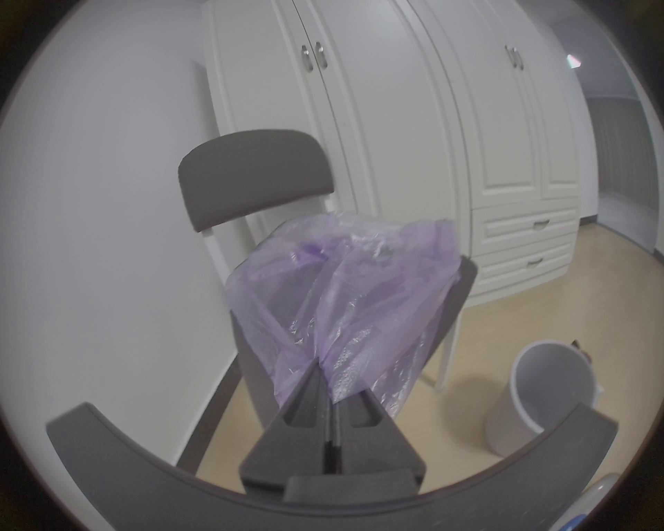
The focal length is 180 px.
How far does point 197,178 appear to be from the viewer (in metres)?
0.299

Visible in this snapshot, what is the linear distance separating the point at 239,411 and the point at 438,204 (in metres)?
1.016

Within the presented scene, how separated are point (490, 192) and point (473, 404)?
684 mm

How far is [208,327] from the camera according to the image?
58.3 cm

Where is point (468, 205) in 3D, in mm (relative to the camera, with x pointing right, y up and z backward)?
(472, 209, -506)

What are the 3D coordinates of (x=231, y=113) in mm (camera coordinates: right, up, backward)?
(-345, 530, -451)

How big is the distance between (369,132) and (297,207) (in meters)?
0.327

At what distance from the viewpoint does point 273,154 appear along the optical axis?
0.385 m

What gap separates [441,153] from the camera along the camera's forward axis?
17.80 inches

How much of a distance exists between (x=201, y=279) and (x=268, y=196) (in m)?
0.465

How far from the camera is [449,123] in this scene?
0.405 metres

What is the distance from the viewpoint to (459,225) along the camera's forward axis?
1.766ft

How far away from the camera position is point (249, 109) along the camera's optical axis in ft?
1.462

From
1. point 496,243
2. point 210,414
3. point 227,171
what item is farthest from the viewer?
point 496,243

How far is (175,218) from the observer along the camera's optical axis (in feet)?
1.673

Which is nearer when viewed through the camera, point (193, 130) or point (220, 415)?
point (220, 415)

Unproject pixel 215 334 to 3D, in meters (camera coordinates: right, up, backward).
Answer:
(-0.455, -0.267, -0.603)

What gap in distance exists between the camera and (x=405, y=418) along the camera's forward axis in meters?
0.393

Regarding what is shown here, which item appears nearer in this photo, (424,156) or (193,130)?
(424,156)

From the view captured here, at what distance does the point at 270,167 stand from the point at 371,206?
1.071 ft

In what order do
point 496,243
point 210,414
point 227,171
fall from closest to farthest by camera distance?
point 227,171
point 210,414
point 496,243

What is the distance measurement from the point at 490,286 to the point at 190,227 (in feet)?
4.127
